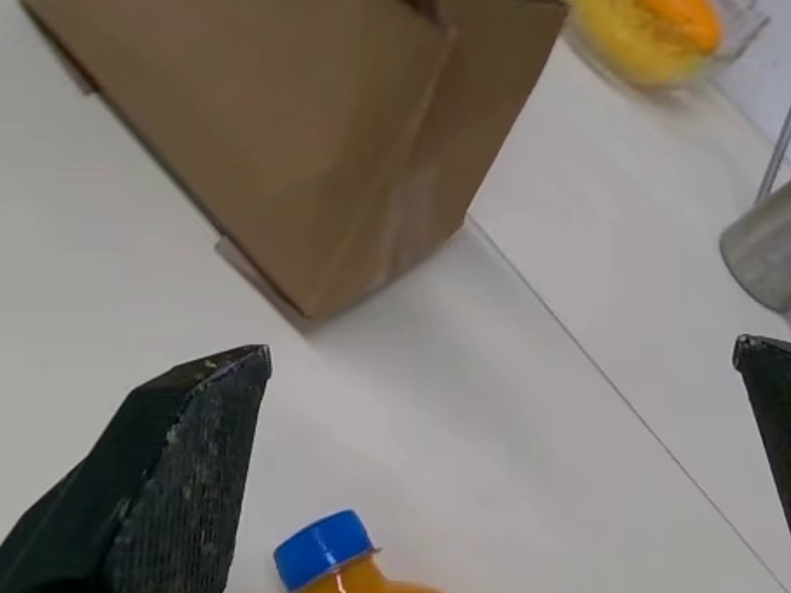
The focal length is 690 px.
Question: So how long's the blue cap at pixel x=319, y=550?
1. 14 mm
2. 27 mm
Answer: 2.

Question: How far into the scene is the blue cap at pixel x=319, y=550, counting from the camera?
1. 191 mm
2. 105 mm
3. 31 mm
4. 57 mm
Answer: 1.

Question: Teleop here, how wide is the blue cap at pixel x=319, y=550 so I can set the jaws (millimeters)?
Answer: 14 mm

